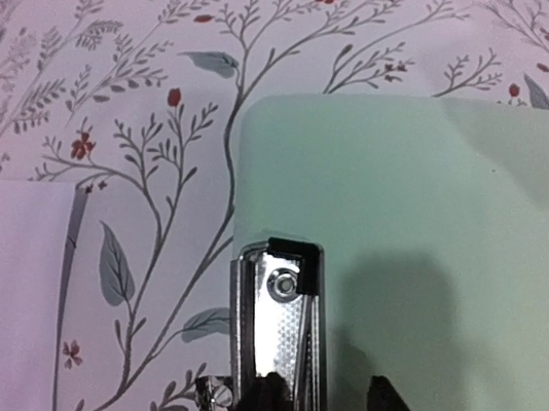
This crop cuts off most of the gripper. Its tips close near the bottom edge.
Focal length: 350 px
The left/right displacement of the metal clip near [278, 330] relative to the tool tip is 1.2 cm to the left.
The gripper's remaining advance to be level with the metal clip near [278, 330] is 0.9 cm.
